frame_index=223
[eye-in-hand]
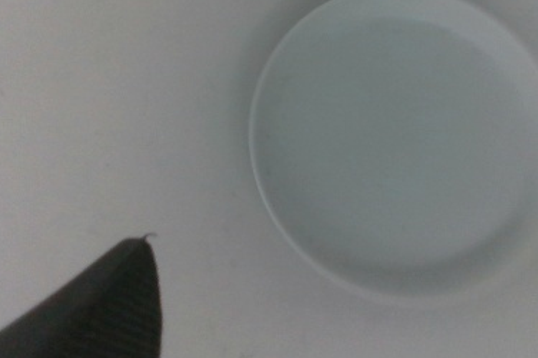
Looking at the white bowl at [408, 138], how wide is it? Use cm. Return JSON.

{"value_cm": 18.5}

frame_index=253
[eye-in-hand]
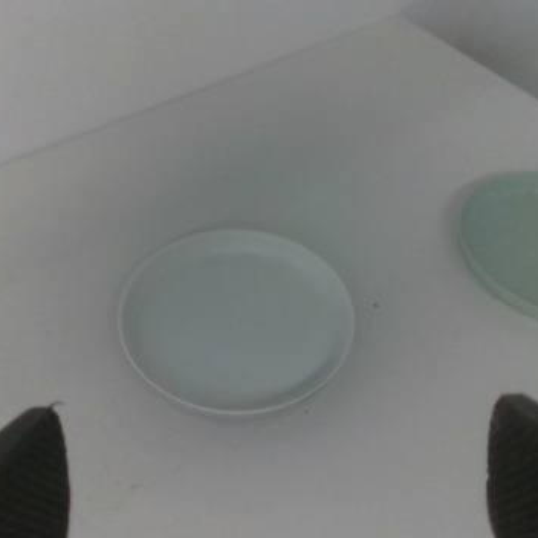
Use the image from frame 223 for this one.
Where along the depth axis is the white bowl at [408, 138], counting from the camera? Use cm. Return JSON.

{"value_cm": 38.5}

